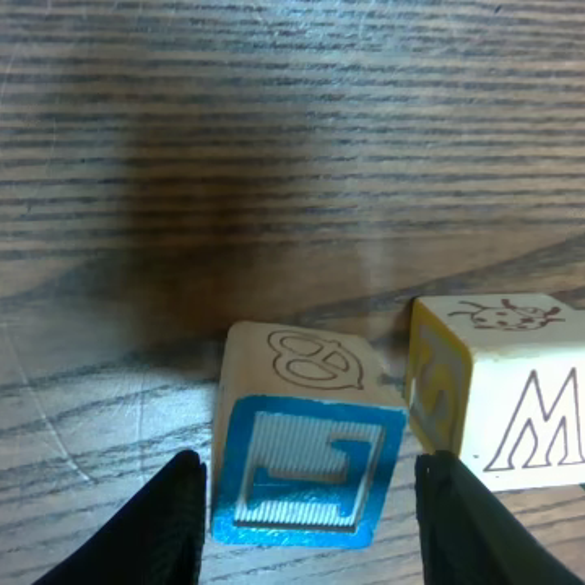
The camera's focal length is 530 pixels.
Query: From the wrist camera's point of view, how high or low is the blue-faced cube at 311,416 relative to the gripper's aim?
Result: Up by 1.7 centimetres.
Query: what in-plane offset gets the end effector aligned with the pale block at 520,364 in the wrist cam view
Result: Right by 3.7 centimetres, up by 2.2 centimetres.
Query: Which way should you move, and how far in each direction, so you point directly at the blue block at 311,452?
Result: Right by 0.2 centimetres, up by 1.0 centimetres.
Query: distance camera the blue block at 311,452
Result: 8.7 centimetres.
